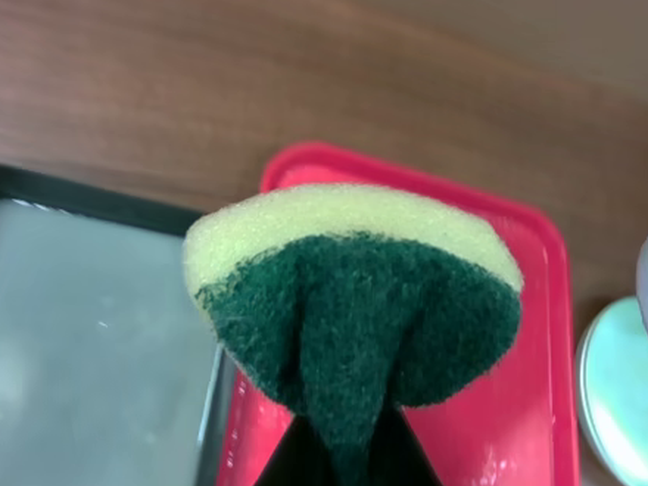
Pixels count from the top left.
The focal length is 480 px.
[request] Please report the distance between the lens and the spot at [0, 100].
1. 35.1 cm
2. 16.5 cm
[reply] 1
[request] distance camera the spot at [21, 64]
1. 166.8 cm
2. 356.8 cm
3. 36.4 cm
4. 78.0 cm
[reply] 3
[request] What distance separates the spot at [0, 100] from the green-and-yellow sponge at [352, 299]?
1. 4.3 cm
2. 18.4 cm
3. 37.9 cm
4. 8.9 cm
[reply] 3
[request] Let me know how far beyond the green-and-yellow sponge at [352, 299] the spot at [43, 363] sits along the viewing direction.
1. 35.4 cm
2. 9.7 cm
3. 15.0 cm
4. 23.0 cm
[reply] 4
